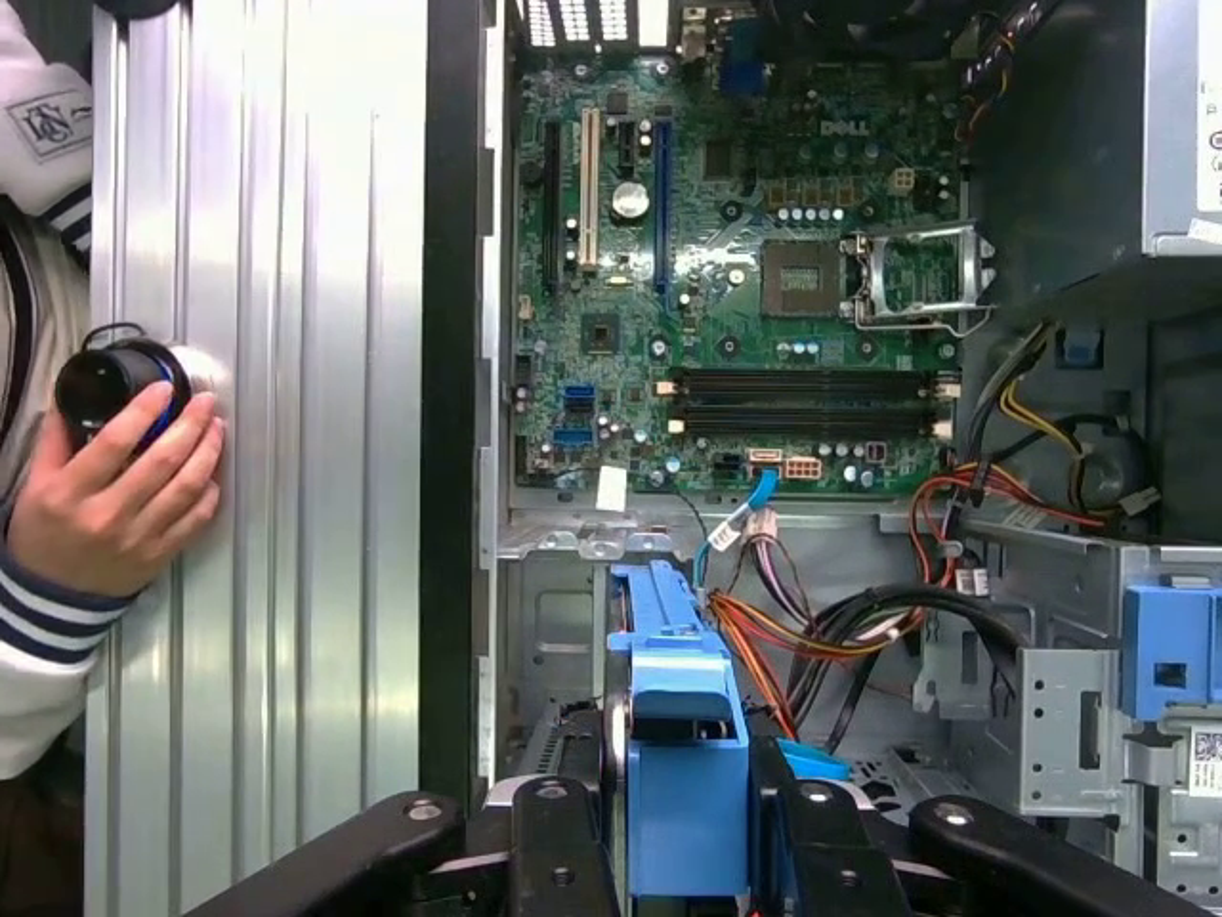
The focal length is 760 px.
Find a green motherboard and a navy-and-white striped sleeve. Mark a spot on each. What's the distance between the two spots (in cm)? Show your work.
Green motherboard: at (764, 287), depth ≈ 41.2 cm
Navy-and-white striped sleeve: at (41, 633), depth ≈ 41.5 cm
Offset in the image plane ≈ 44.3 cm
Depth offset = 41.5 − 41.2 = 0.3 cm
Total distance = √(offset in the image plane² + depth offset²) = √(44.3² + 0.3²) = 44.3 cm
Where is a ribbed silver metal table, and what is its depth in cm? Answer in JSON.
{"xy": [287, 381], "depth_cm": 44.7}
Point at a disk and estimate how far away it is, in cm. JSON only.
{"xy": [686, 763], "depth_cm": 13.1}
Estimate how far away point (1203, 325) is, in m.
0.373
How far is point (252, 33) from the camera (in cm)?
44.9
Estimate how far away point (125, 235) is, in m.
0.453
